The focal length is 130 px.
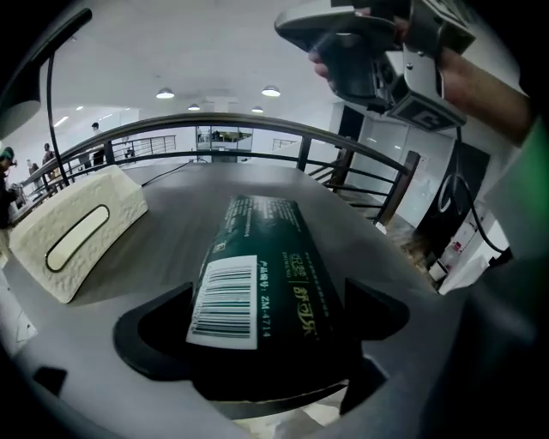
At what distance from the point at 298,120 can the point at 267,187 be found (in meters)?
5.219

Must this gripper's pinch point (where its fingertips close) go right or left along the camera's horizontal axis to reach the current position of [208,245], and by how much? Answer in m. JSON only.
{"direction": "left", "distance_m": 0.100}

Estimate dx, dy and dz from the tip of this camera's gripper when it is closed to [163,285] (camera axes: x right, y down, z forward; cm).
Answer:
(-13.1, 2.2, 0.2)

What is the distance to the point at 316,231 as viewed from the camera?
236mm

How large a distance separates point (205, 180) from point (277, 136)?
6.522 metres

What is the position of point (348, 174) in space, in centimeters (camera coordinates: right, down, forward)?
(273.2, -159.8, 402.8)

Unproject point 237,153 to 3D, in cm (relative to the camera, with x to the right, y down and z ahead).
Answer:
(-22.2, -43.0, 77.5)

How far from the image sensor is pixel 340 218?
294 mm

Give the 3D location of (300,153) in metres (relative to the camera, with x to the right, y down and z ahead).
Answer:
(0.209, -0.470, 0.850)

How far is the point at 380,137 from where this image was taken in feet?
9.388

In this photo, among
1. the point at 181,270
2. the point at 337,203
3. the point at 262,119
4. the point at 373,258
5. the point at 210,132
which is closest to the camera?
the point at 181,270

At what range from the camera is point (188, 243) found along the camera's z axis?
0.569 feet

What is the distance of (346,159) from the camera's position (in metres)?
2.338

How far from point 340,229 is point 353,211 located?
0.456 feet

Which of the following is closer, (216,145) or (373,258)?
(373,258)

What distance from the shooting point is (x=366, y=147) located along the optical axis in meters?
0.889

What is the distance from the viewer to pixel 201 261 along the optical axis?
152 mm

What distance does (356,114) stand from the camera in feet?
8.920

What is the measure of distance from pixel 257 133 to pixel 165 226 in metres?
6.891

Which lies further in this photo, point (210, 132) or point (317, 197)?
point (210, 132)

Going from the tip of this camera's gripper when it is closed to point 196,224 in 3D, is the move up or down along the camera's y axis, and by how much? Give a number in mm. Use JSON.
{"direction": "up", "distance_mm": 45}

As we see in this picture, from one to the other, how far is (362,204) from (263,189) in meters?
1.389

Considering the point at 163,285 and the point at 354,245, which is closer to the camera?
the point at 163,285

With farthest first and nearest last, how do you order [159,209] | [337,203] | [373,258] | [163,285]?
[337,203], [159,209], [373,258], [163,285]

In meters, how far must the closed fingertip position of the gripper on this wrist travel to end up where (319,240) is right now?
0.132

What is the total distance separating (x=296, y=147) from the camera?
2189mm

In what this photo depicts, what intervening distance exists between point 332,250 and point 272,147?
708.2 cm
